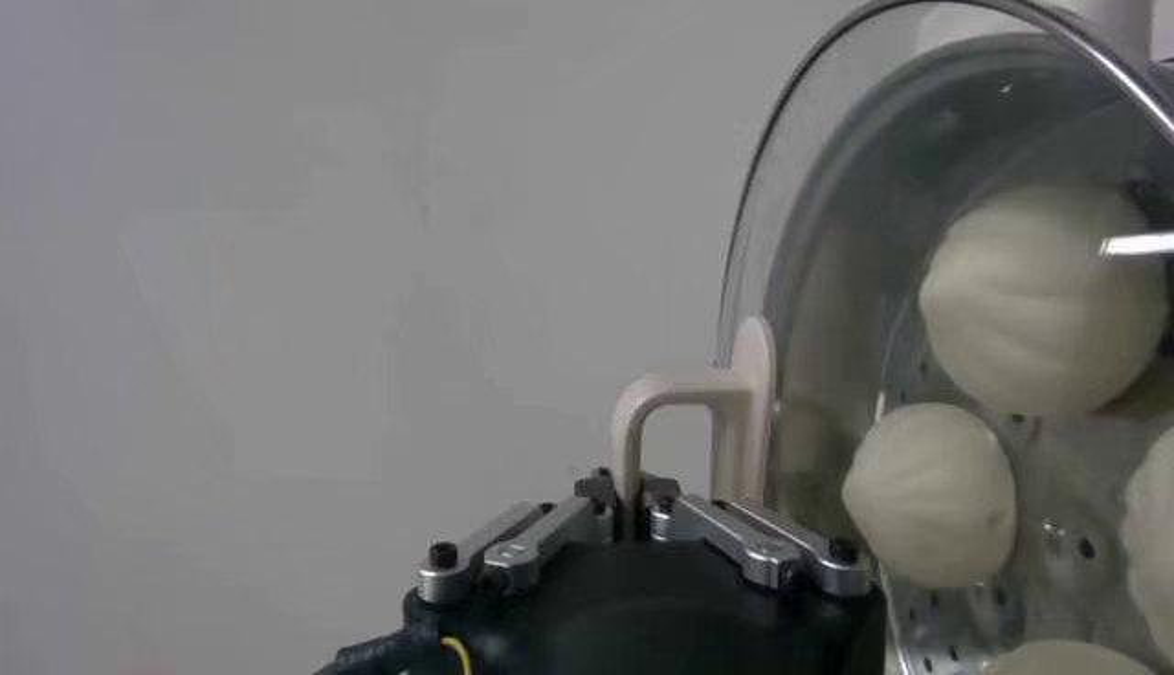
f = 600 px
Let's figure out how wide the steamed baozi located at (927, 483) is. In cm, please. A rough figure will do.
6 cm

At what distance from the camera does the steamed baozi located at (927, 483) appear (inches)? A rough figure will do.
9 in

